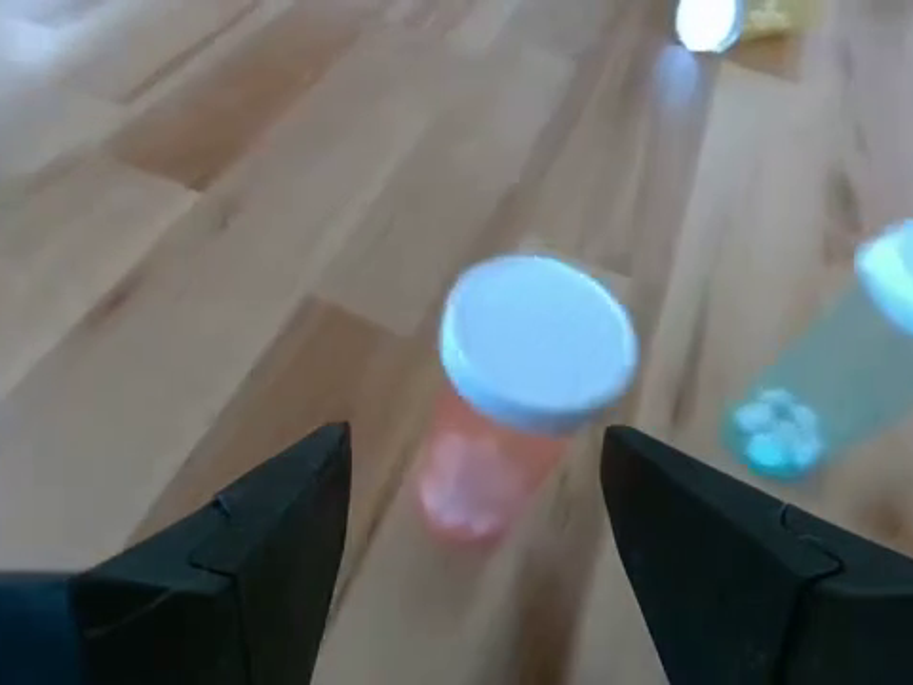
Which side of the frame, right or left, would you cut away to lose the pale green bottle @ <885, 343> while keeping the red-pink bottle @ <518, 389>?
right
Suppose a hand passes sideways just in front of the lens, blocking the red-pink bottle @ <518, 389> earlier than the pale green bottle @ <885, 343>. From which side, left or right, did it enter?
left
